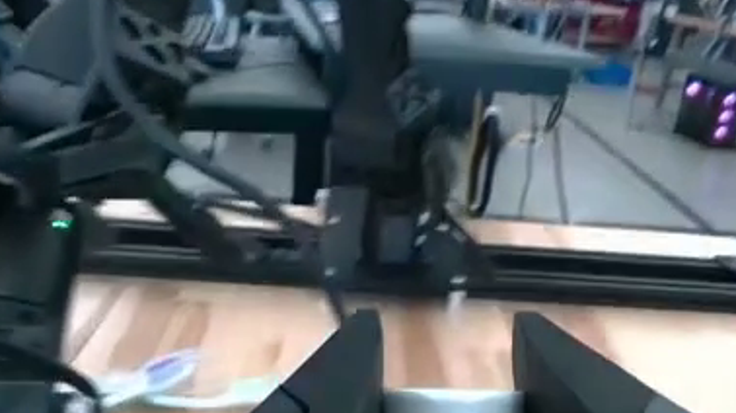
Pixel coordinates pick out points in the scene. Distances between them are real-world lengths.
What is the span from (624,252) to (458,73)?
1.385ft

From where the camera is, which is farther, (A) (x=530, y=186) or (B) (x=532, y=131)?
(B) (x=532, y=131)

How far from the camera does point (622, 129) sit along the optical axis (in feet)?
16.348

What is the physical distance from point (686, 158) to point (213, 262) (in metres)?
4.525

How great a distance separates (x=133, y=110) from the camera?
27.0cm

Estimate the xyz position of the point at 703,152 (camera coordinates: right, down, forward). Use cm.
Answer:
(244.9, -39.0, 451.3)

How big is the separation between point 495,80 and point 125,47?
770 mm

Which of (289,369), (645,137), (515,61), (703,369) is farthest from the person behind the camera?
(645,137)

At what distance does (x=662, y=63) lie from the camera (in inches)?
206.64

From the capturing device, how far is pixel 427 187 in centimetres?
50.5

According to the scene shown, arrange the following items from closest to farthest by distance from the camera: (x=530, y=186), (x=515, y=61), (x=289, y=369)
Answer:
(x=289, y=369) → (x=515, y=61) → (x=530, y=186)

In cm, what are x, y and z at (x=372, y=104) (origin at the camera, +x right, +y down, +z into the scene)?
(0.4, -7.4, 45.9)

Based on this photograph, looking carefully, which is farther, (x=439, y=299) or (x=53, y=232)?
(x=439, y=299)

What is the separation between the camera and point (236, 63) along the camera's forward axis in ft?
3.437

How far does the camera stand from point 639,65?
5362 millimetres

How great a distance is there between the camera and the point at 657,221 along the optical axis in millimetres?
3227

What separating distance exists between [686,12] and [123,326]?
18.289ft

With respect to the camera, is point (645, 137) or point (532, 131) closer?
point (532, 131)

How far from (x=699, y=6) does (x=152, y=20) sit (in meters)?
5.635

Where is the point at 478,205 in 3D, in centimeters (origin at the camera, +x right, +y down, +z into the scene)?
(26.5, -0.2, 150.8)

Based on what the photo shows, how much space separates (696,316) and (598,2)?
5.470 meters

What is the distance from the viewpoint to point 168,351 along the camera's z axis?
1.440 ft

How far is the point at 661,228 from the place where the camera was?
10.243ft
